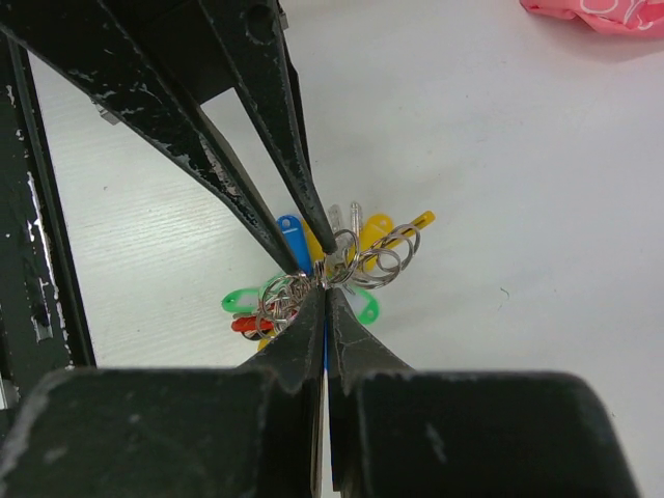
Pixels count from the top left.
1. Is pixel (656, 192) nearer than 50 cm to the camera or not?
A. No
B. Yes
B. Yes
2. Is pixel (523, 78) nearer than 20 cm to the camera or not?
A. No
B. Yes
A. No
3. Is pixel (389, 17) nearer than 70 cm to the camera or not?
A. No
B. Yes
B. Yes
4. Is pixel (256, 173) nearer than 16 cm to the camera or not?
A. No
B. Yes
A. No
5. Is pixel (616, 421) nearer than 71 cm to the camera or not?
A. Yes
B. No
A. Yes
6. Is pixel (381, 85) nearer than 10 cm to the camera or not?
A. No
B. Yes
A. No
